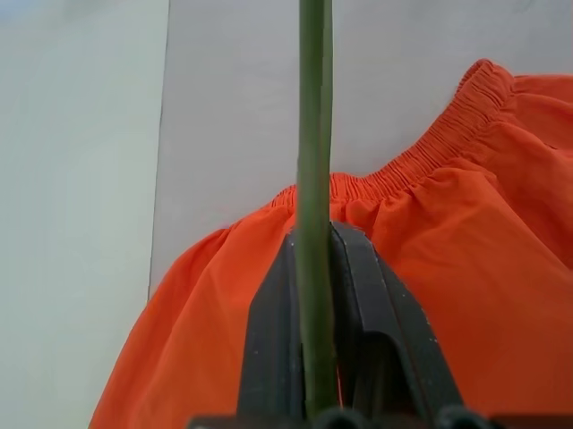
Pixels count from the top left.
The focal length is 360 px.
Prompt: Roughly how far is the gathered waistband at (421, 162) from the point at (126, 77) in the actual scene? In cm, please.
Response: 35.1 centimetres or so.

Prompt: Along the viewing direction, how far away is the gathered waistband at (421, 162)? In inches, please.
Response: Close to 8.5 inches.

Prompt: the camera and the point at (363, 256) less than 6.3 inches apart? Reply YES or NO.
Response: YES

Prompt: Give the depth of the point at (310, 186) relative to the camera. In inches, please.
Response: About 2.9 inches from the camera.

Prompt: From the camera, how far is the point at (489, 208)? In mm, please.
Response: I'd estimate 173 millimetres.

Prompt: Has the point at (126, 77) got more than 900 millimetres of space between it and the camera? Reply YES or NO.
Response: NO

